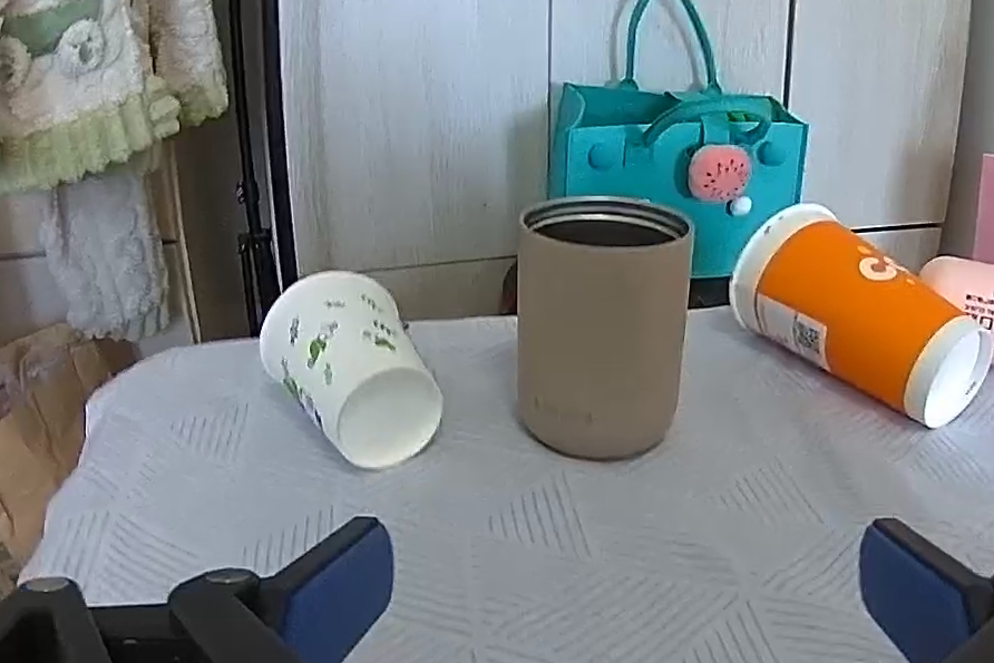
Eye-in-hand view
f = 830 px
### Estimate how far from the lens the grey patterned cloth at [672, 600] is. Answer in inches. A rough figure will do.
12 inches or so.

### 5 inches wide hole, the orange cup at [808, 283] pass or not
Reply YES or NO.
YES.

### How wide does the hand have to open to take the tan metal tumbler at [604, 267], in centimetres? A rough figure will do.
About 7 centimetres across.

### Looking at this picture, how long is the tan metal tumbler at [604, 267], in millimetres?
My estimate is 120 millimetres.

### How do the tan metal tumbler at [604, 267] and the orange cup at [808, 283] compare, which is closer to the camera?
The tan metal tumbler is nearer the lens.

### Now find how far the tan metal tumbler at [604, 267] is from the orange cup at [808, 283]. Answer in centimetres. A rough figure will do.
Roughly 16 centimetres.

